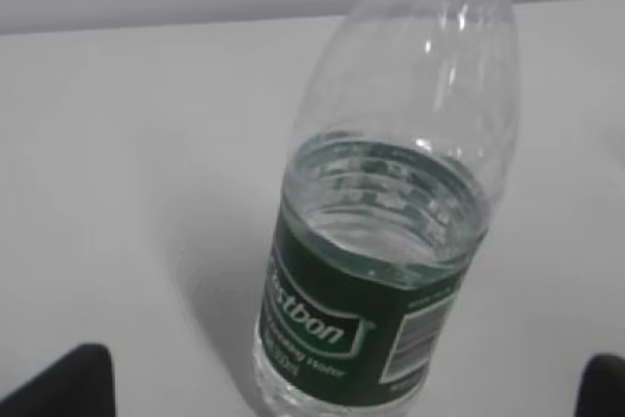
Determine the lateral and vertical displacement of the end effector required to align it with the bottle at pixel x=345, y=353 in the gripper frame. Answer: You'd move 0.1 cm to the left and 3.3 cm down.
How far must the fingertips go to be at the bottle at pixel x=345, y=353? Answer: That's about 6.6 cm.
